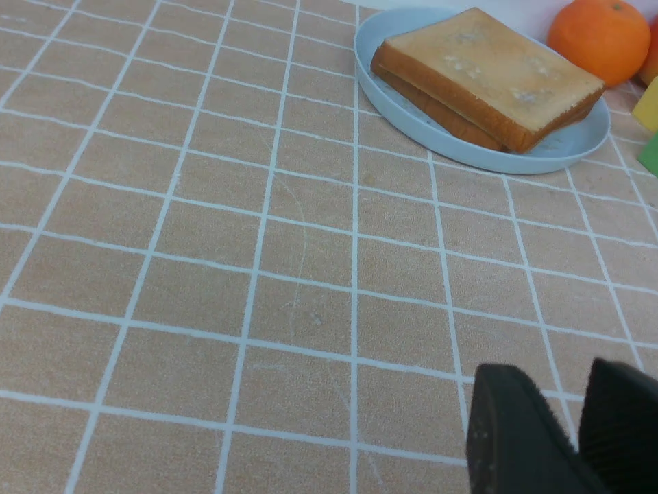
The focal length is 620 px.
1. does the camera sit more than 20 centimeters from the spot at pixel (489, 181)
Return a boolean.
true
2. The spot at pixel (369, 270) — depth? [cm] No need to be exact. Use a full sentence.
From where the picture was taken, the spot at pixel (369, 270) is about 30 centimeters away.
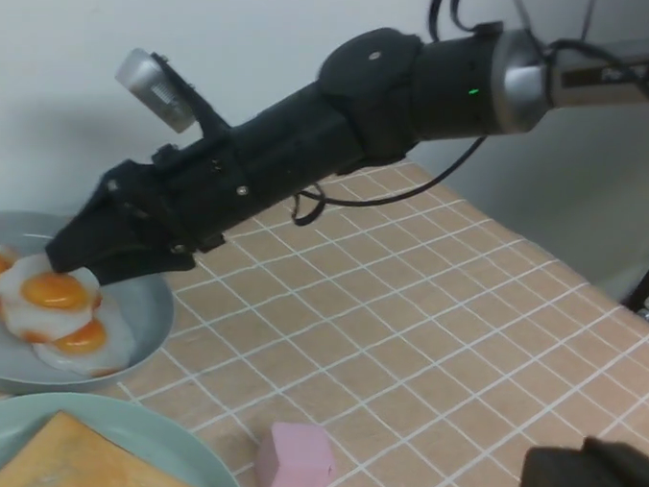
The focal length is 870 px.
3. does the camera sit more than 100 centimeters from the spot at pixel (552, 214)
Return a boolean.
true
4. The spot at pixel (564, 5) — depth? [cm] No need to be exact. Use a full sentence.
From where the picture was taken, the spot at pixel (564, 5) is about 113 centimeters away.
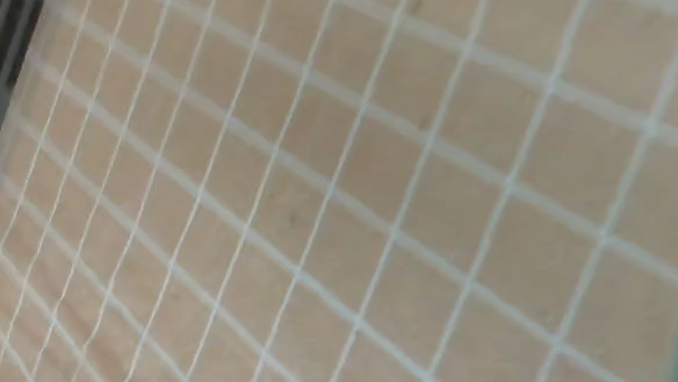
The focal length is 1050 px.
5. does the camera sit more than 100 centimeters from the spot at pixel (221, 307)
Return a boolean.
false
6. The spot at pixel (101, 55) — depth? [cm] No need to be exact. Use a full sentence.
From where the picture was taken, the spot at pixel (101, 55) is about 67 centimeters away.
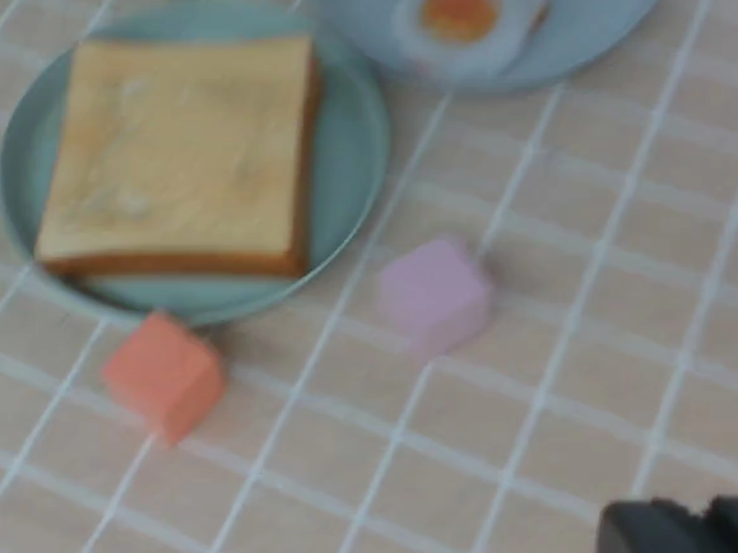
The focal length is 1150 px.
7. does the camera sit more than 70 centimeters from the spot at pixel (495, 472)
Return a boolean.
false
8. The spot at pixel (7, 162) — depth? [cm] No need to be exact. Use a full sentence.
From where the picture was taken, the spot at pixel (7, 162) is about 55 centimeters away.
